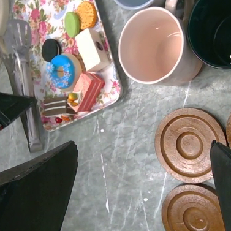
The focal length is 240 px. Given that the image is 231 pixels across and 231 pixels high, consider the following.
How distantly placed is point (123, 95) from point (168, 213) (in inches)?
7.93

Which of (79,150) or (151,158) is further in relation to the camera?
(79,150)

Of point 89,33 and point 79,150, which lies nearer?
point 89,33

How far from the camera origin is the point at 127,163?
416mm

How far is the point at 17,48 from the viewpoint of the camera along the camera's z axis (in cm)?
57.1

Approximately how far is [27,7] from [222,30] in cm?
43.4

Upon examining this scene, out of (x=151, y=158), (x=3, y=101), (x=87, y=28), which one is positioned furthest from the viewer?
(x=3, y=101)

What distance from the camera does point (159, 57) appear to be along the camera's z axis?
0.36 metres

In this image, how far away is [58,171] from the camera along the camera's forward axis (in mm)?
124

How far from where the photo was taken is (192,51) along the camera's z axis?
0.882 feet

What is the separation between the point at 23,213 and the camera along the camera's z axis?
93mm

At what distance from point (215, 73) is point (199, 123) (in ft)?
0.24

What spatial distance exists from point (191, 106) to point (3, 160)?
1.707ft

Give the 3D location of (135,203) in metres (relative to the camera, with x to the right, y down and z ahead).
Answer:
(0.035, 0.150, 0.411)

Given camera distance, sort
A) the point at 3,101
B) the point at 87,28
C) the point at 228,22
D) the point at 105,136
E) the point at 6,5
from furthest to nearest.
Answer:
1. the point at 6,5
2. the point at 3,101
3. the point at 105,136
4. the point at 87,28
5. the point at 228,22

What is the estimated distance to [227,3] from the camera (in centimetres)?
26.0

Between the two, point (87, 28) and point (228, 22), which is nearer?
point (228, 22)

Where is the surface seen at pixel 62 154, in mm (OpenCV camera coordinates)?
(-27, 20, 130)

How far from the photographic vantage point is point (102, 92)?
1.435ft

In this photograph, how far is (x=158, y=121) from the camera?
374 mm

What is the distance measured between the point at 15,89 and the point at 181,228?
449mm

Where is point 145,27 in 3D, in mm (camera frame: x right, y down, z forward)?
(39, -113, 306)

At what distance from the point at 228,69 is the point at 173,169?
18.1cm
